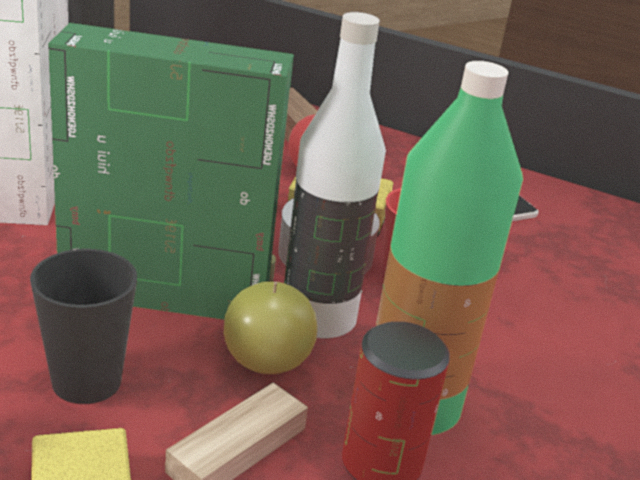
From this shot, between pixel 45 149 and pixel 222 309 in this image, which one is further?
pixel 45 149

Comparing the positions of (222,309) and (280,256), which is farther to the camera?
(280,256)

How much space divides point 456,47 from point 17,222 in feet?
2.110

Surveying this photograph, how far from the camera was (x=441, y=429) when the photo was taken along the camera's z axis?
2.507ft

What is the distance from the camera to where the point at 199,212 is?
80.6 cm

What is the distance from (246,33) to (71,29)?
2.086ft

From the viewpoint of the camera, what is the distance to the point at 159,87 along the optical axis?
747mm

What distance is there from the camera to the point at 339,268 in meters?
0.820

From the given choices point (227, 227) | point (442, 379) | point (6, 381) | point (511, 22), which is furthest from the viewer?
point (511, 22)

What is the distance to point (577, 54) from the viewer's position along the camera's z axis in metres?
2.812

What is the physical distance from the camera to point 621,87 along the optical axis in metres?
2.796

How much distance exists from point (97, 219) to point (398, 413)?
0.339 m

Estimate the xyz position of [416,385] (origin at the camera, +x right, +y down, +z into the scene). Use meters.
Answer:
(0.069, 0.104, 0.643)

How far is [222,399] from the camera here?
770 millimetres

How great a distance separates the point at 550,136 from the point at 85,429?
78.1 cm

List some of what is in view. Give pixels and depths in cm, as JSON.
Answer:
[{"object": "block", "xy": [237, 437], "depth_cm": 70.0}]

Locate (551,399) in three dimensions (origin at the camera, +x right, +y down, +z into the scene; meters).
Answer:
(0.212, 0.146, 0.822)

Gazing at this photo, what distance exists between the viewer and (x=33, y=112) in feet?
2.962
